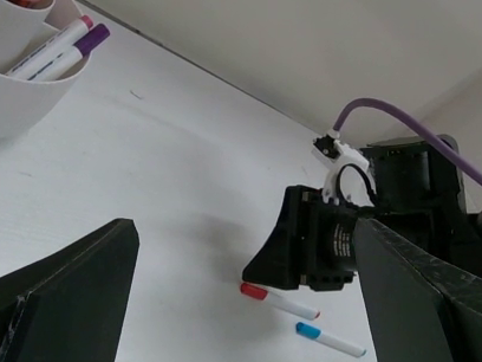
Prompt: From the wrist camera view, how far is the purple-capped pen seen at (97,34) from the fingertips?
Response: Approx. 289 millimeters.

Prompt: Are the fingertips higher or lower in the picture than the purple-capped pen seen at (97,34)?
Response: Lower.

